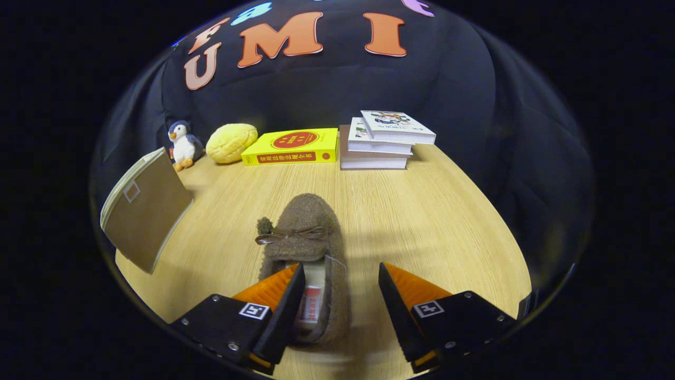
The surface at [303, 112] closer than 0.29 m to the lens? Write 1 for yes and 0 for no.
0
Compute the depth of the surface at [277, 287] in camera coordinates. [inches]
3.8 in.
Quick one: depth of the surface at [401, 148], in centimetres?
35.7 cm.
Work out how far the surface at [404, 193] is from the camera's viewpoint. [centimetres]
30.7 cm.
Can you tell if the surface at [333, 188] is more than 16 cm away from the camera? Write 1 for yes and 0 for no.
1
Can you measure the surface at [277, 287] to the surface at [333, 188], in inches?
9.9 in.
